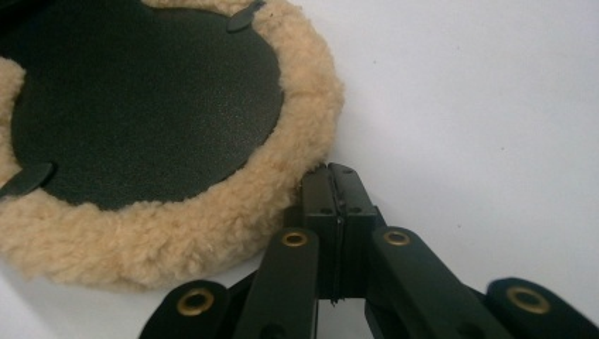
The estimated depth of the spot at pixel (157, 141) from the camera is 10 centimeters.
A string stretched from the spot at pixel (534, 34) to the spot at pixel (264, 92) would measure 16 centimeters.
The distance from the camera to the spot at pixel (264, 92) is 12 centimeters.
The spot at pixel (534, 34) appears at a camera distance of 17 centimeters.
From the viewpoint, the spot at pixel (408, 164) is farther than the spot at pixel (271, 157) by approximately 3 centimeters.
Along the camera's viewing axis, the spot at pixel (413, 139) is 13 centimeters out.
